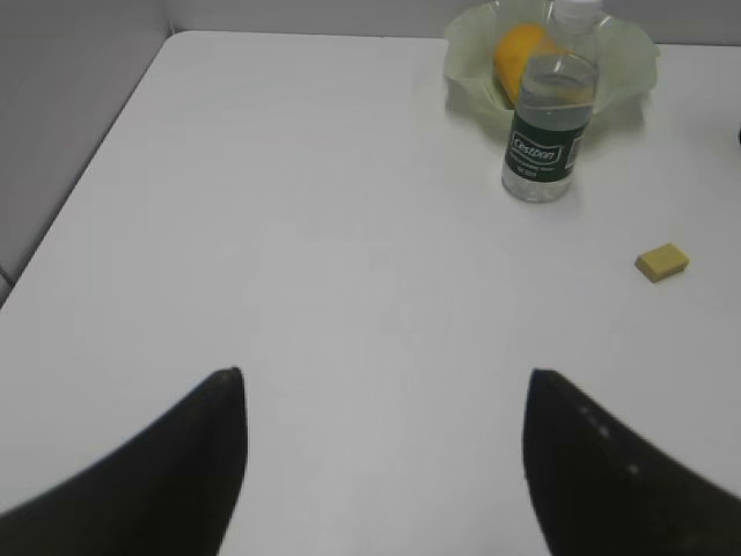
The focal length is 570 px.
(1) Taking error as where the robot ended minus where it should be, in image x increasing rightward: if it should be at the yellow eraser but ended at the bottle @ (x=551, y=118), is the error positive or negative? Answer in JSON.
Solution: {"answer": "negative"}
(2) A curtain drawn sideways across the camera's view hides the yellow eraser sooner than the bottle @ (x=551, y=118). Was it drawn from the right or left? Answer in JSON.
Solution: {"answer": "right"}
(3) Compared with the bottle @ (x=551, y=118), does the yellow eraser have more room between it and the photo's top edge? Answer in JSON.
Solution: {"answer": "yes"}
